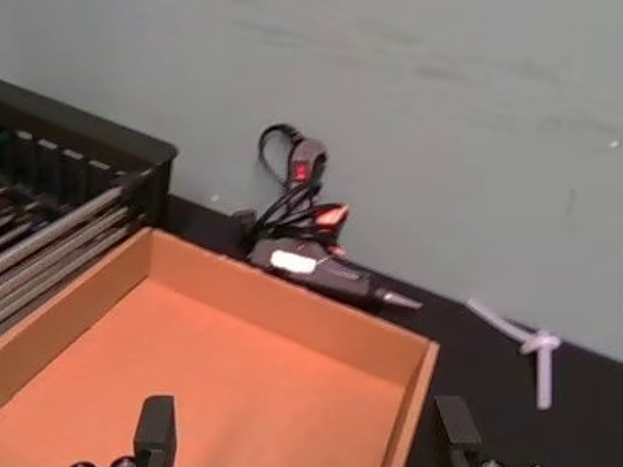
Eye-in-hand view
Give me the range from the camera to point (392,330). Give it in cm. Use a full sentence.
The estimated depth of point (392,330) from the camera is 38.2 cm.
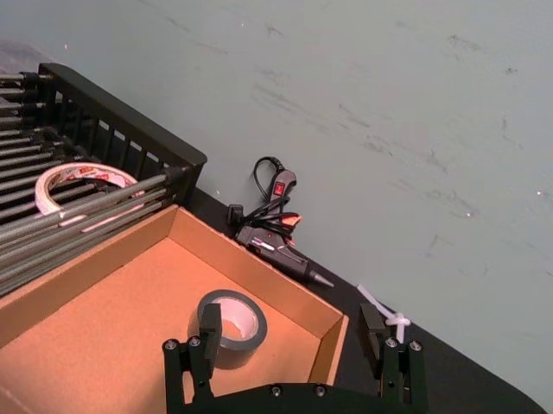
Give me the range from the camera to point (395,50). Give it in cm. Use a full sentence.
The estimated depth of point (395,50) from the camera is 32.4 cm.
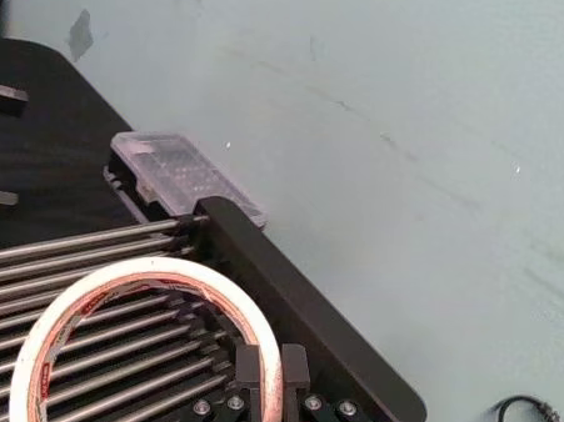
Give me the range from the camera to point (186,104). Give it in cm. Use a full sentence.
The estimated depth of point (186,104) from the camera is 54.8 cm.
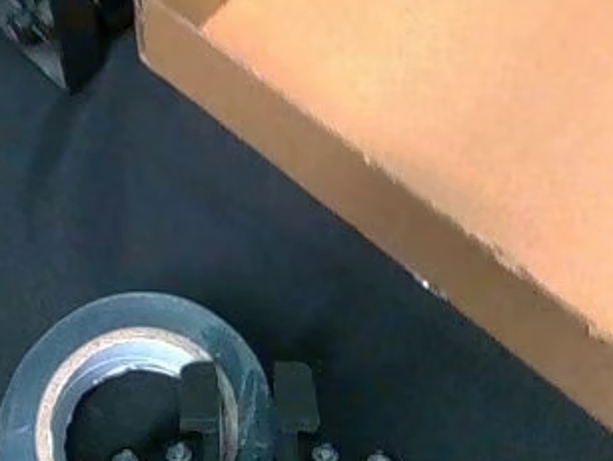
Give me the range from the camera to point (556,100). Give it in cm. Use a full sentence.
The estimated depth of point (556,100) from the camera is 26.9 cm.
